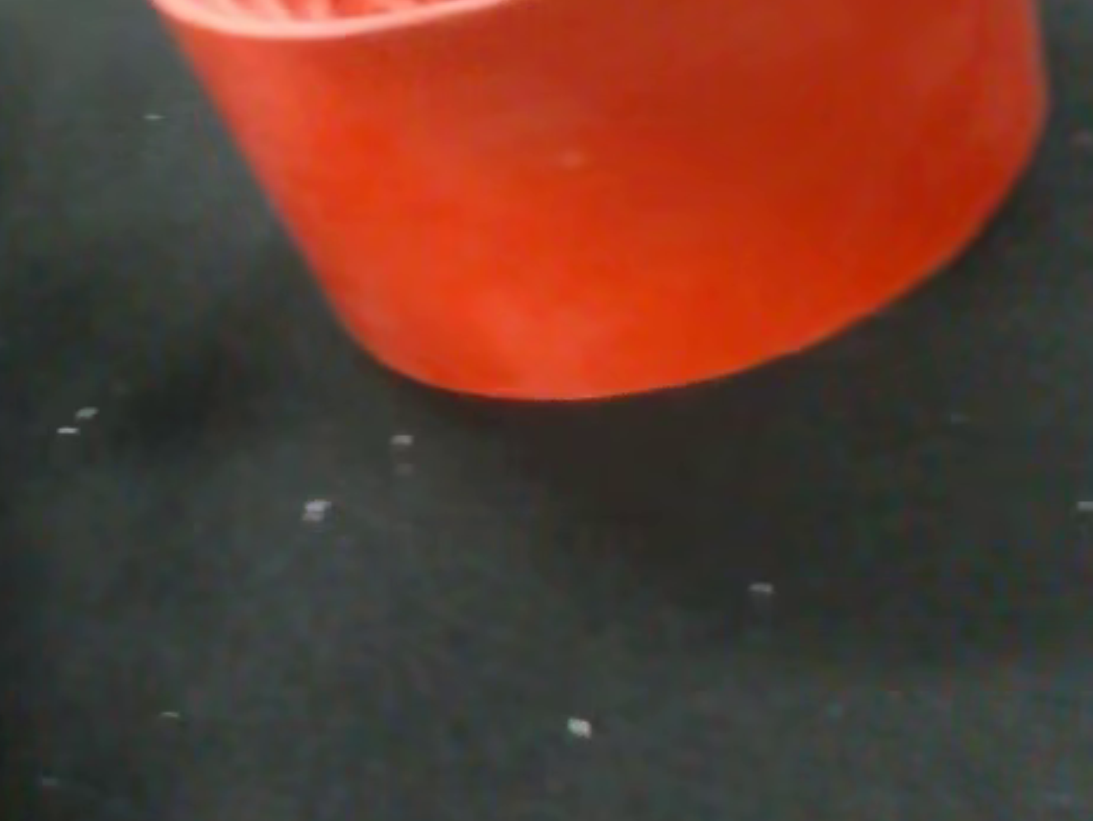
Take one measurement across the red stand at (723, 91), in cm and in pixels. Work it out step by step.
Actual span ~ 9.0 cm
Edges: (211, 91), (1042, 91)
Span in the image = 1042 - 211 = 831 px
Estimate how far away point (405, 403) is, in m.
0.17
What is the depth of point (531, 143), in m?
0.14
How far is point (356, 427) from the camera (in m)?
0.17
